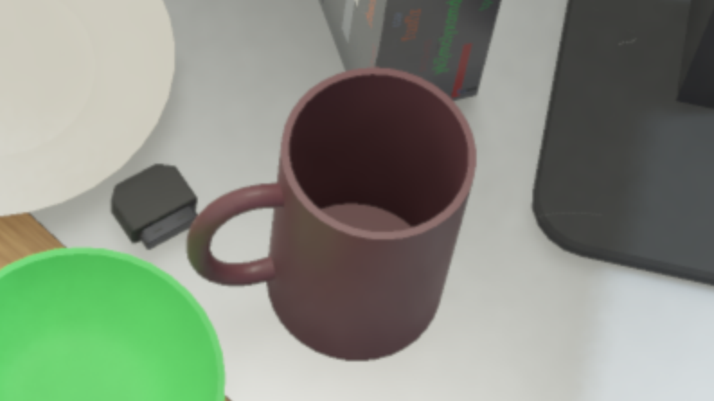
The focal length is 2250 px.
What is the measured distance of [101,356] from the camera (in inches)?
36.52

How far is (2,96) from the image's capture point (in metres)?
0.981

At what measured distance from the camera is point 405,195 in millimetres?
951

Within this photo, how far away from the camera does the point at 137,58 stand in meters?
0.987
